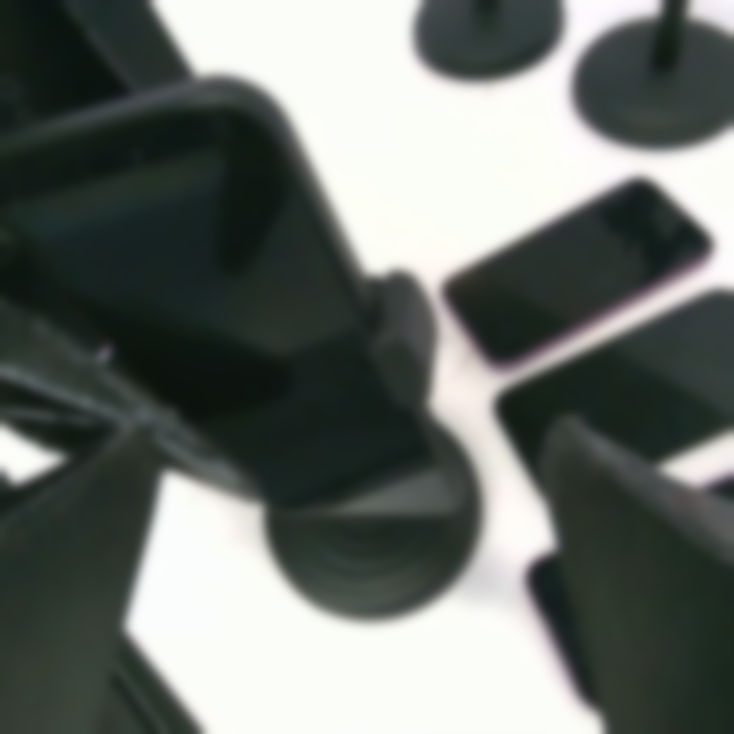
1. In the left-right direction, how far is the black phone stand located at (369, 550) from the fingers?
That's 6 mm to the right.
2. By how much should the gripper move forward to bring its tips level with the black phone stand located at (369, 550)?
About 63 mm along the axis.
